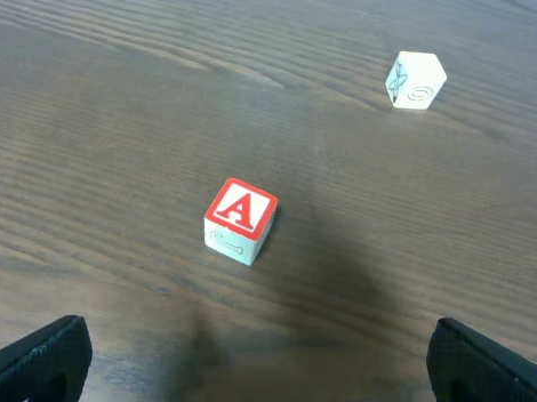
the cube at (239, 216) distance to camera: 18.8 cm
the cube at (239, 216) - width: 3.2 cm
